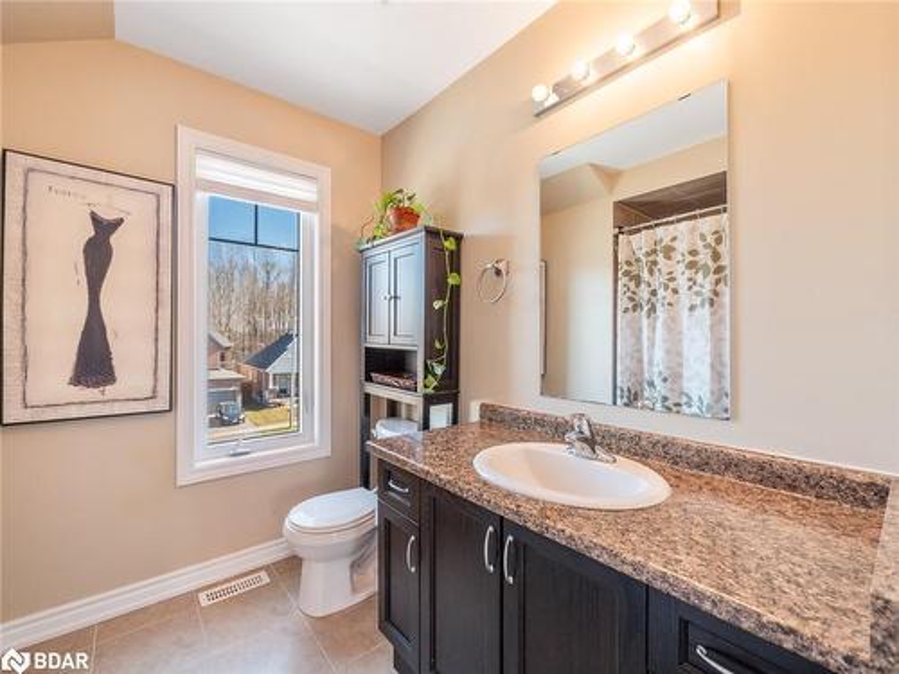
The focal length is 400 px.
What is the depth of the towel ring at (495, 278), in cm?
192.5
